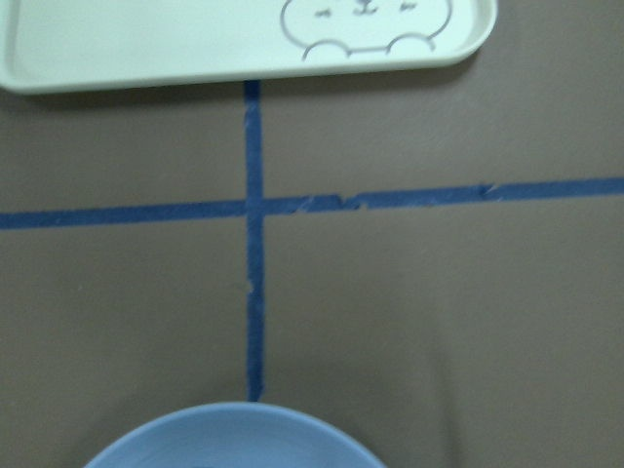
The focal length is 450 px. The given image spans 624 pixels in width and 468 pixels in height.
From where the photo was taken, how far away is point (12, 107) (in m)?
0.276

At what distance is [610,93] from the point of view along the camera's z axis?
0.260 meters

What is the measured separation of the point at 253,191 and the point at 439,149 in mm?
109

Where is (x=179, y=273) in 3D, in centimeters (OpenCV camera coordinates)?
(-7.4, 2.3, 25.1)

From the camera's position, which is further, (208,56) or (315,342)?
(208,56)

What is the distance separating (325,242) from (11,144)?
19.8 centimetres

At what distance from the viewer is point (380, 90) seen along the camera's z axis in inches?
10.51

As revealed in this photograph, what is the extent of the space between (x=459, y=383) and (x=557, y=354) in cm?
5.3

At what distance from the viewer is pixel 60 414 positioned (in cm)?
23.9

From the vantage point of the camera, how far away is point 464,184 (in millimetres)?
254

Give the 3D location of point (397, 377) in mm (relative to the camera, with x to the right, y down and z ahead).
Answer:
(44, 76, 236)

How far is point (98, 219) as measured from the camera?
25.9 cm

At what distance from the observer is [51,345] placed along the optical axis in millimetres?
246

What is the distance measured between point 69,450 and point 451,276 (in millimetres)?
223

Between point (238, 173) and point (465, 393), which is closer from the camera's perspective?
point (465, 393)

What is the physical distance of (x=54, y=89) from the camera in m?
0.272

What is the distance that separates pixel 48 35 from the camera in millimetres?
283

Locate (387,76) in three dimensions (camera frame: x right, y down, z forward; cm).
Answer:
(4.4, -9.3, 26.8)

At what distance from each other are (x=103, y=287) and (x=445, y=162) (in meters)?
0.204

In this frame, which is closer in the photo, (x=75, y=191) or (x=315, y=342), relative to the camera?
(x=315, y=342)

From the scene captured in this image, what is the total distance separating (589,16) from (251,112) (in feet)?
0.693
